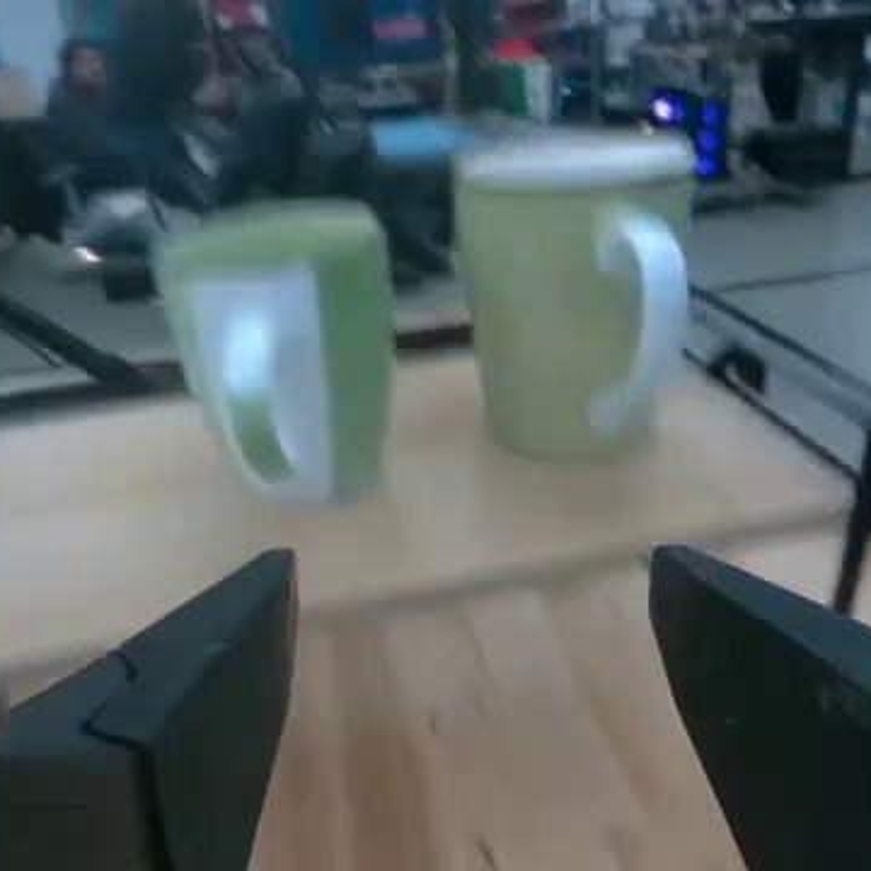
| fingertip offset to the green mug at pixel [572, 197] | Right 2 inches; up 2 inches; forward 8 inches |
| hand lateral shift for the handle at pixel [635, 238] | Right 3 inches |
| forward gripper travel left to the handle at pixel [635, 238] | 7 inches |
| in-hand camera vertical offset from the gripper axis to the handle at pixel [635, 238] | Up 1 inch |
